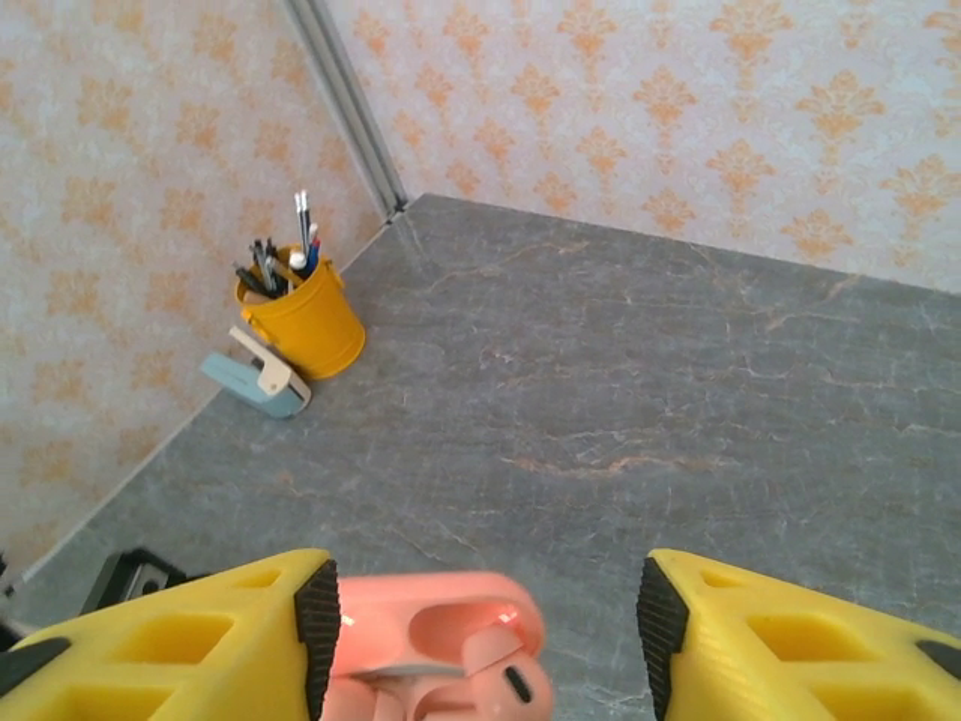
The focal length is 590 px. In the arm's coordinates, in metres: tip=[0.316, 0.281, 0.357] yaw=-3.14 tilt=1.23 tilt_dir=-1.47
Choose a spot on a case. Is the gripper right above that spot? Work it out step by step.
Case: pixel (437, 648)
Going straight down, the gripper lands at: (545, 660)
Gap right in the image ~ -0.025 m
Gap up in the image ~ 0.005 m
Image right, in the arm's axes = (cos(yaw), sin(yaw)) = (cos(-3.14), sin(-3.14)) = (-1.000, -0.002)
Image up, in the arm's axes = (-sin(yaw), cos(yaw)) = (0.002, -1.000)
Move = gap right * image right + gap up * image up = -0.025 * (-1.000, -0.002) + 0.005 * (0.002, -1.000) = (0.025, -0.005) m
Target = tip + move = (0.316, 0.281) + (0.025, -0.005) = (0.341, 0.276) m
Distance to move = sqrt(0.025**2 + (-0.005)**2) = 0.025 m
Lined up (within 0.02 m)? 0.025 >= 0.02, so no
